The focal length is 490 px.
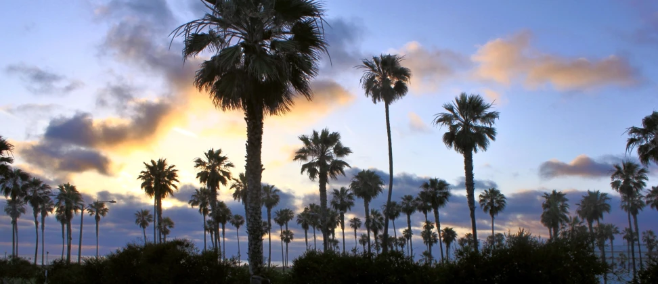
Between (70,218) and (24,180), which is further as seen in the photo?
(70,218)

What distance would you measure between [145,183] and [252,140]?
46693mm

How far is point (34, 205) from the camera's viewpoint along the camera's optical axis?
2874 inches

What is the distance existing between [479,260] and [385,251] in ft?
12.0

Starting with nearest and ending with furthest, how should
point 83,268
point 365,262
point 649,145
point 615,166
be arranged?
point 365,262 → point 83,268 → point 649,145 → point 615,166

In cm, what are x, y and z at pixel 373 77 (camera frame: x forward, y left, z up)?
(3841, -348, 508)

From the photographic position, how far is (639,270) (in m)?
12.3

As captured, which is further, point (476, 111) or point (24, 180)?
point (24, 180)

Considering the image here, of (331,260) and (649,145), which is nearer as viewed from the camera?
(331,260)

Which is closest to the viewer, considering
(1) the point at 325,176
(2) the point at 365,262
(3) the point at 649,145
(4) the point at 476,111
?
(2) the point at 365,262

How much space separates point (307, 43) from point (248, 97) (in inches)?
121

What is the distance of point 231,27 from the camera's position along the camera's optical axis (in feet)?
55.9

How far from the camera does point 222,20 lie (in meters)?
16.7

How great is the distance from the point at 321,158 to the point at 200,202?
37.2m

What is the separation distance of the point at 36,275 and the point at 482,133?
31.9 m

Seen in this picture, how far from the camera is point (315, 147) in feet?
157

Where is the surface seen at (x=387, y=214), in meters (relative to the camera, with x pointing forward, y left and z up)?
(35.34, -4.23, -5.21)

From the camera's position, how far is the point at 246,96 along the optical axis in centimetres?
1694

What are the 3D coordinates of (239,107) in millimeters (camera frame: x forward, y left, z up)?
(17453, 3201, 1244)

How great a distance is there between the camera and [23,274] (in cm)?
3644

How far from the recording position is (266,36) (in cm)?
1758

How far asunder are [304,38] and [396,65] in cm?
2118

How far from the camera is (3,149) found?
3519cm
